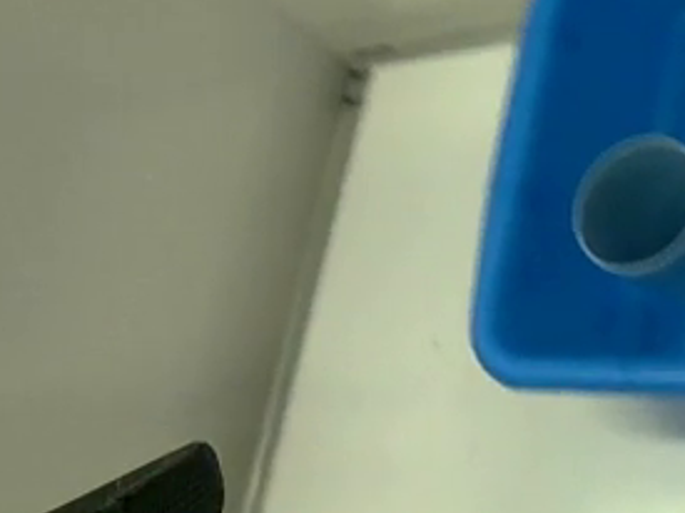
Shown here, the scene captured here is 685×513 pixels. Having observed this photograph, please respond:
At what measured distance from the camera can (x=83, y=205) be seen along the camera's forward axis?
85.5cm

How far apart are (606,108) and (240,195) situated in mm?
396

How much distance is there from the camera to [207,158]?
0.943 meters

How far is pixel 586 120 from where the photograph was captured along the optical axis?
67.5 centimetres

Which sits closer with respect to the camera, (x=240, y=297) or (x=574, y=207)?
(x=574, y=207)

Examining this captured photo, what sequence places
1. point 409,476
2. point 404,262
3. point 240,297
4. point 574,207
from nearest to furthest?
point 574,207 → point 409,476 → point 404,262 → point 240,297

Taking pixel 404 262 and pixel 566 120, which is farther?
pixel 404 262

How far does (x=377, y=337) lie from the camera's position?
86.5 centimetres

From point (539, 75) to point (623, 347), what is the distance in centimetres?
19.8

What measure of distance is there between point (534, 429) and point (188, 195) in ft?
1.279

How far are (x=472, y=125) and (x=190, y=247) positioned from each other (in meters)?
0.275

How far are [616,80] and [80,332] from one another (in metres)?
0.474

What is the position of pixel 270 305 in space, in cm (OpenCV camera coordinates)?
(-6.7, 4.8, 98.5)

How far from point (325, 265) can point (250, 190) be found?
103mm

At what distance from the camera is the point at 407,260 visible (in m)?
0.875

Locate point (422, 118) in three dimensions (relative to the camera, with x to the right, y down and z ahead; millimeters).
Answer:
(76, -128, 928)

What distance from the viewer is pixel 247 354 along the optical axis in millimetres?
965

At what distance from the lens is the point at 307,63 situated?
1031 millimetres

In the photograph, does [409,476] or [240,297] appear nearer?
[409,476]

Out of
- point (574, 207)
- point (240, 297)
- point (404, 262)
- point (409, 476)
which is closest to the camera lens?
point (574, 207)

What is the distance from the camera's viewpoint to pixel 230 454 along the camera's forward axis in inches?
37.27

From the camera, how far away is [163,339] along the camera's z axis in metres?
0.902

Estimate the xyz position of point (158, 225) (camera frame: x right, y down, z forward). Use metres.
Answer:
(-0.155, -0.025, 0.904)
